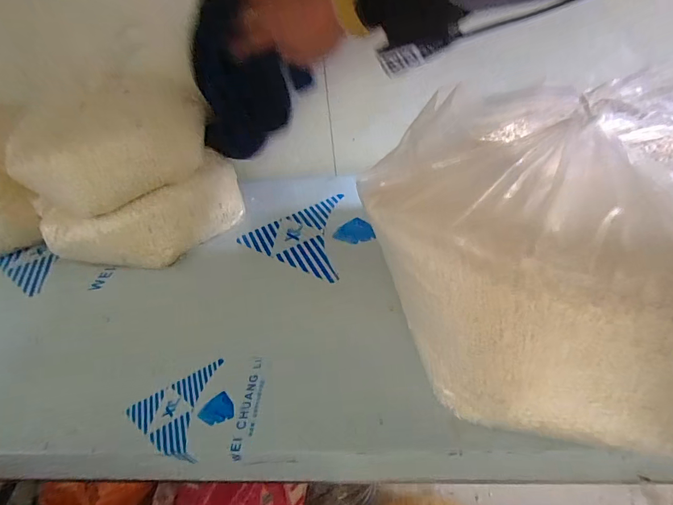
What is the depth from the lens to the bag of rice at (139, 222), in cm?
44.5
